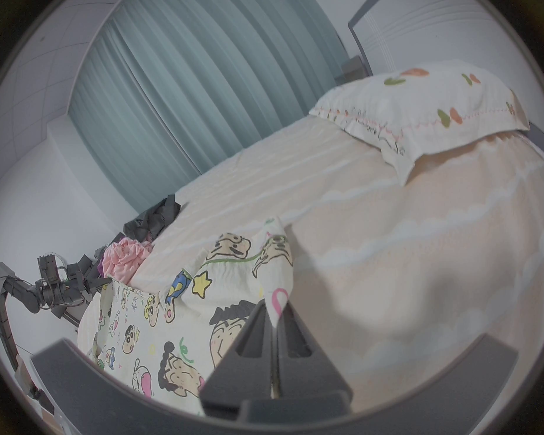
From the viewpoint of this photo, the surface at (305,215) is 17 centimeters away.
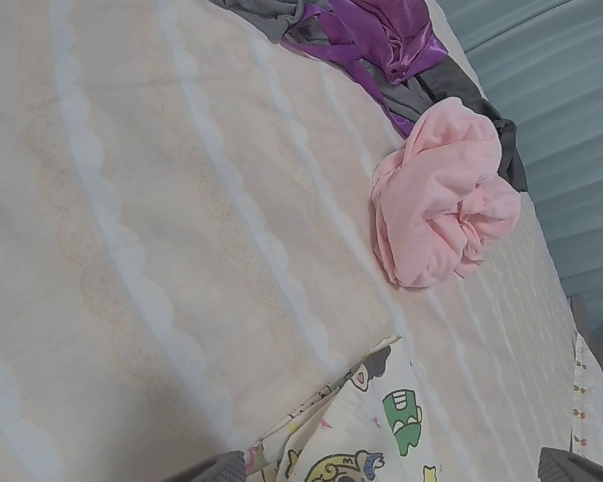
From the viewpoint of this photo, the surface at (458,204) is 26 centimeters away.
